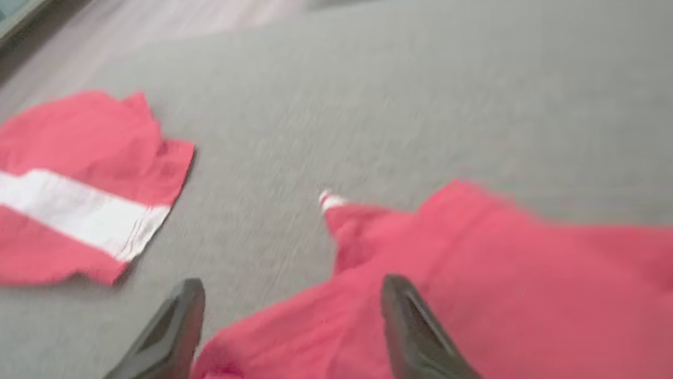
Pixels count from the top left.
The spot at pixel (119,239) — depth? Report lengths in inches.
Answer:
The image puts the spot at pixel (119,239) at a depth of 10.5 inches.
what depth is the spot at pixel (174,378) at
Report lengths in inches.
Answer:
In this image, the depth of the spot at pixel (174,378) is roughly 3.1 inches.
Please give distance of the spot at pixel (174,378) from the spot at pixel (228,114). Report lengths in inches.
Answer:
The real-world distance between the spot at pixel (174,378) and the spot at pixel (228,114) is approximately 10.8 inches.
From the camera, how far is the spot at pixel (590,214)? Report lengths in inches.
Answer:
Along the camera's viewing axis, the spot at pixel (590,214) is 7.4 inches out.
How far is the spot at pixel (250,175) away from the spot at pixel (119,239)? Report lengths in inches.
Answer:
The actual distance between the spot at pixel (250,175) and the spot at pixel (119,239) is close to 3.7 inches.
What depth does the camera see the spot at pixel (267,204) at? Report lengths in inches.
Answer:
The distance between the lens and the spot at pixel (267,204) is 9.9 inches.
